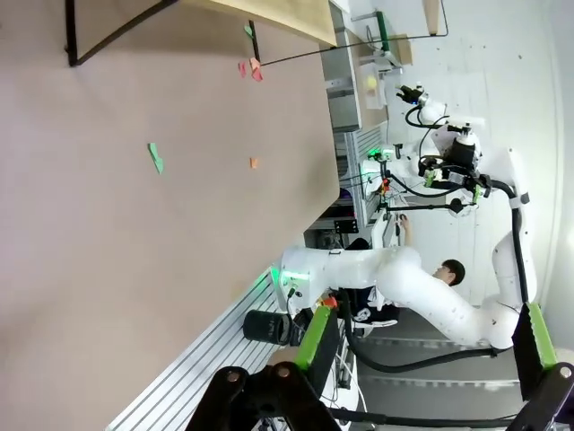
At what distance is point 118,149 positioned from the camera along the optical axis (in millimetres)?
317

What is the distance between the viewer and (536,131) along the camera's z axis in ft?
8.079

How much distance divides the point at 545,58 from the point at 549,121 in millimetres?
649

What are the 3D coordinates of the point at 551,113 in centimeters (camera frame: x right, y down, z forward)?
(255.1, -117.1, 233.3)

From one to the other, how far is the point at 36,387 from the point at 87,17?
1.249 feet

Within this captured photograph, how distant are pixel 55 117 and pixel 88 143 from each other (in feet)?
0.159

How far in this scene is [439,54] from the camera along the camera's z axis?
2563mm

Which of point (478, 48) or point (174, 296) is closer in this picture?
point (174, 296)

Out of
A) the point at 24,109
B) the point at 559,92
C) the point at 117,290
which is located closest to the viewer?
the point at 24,109

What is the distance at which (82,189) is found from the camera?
277 mm

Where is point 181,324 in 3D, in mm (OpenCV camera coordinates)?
(-147, 121, 395)

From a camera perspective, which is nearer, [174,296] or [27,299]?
[27,299]

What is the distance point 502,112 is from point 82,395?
3464 millimetres

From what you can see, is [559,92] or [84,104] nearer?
[84,104]

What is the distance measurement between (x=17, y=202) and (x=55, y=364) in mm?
151

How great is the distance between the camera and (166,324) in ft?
1.220

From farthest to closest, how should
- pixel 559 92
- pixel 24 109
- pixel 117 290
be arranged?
pixel 559 92 > pixel 117 290 > pixel 24 109

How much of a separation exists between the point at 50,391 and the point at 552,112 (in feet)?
12.273

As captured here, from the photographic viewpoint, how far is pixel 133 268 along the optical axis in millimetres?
334

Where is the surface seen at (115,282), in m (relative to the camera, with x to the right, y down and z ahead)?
(-0.193, 0.054, 0.311)

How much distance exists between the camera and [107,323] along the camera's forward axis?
0.296m

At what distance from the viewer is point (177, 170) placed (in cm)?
40.4

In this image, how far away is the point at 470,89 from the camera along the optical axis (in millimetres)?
2583
